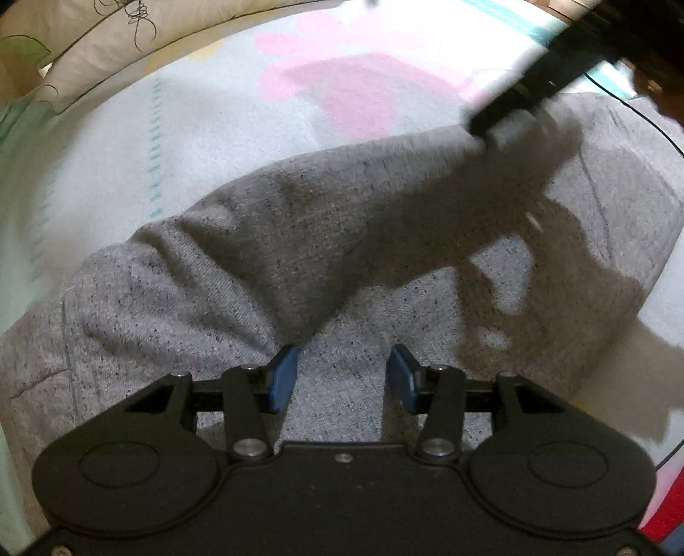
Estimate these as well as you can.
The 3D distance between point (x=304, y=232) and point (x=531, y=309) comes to 12 cm.
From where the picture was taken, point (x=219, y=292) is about 14 cm away.
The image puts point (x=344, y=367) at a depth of 14 cm.
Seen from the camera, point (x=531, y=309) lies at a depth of 15 cm.
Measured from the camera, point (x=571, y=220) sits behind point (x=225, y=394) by 9 cm.
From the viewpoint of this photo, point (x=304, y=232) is 14 cm away.
